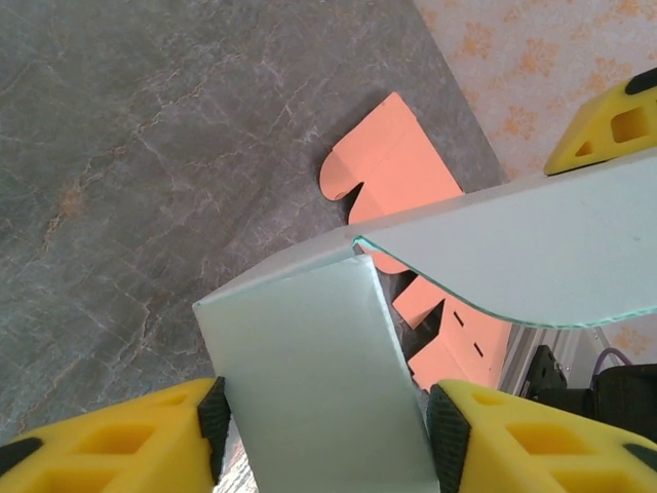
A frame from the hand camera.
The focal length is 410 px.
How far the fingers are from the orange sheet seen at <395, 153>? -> ~35.2cm
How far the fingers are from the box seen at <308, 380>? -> ~1.0cm
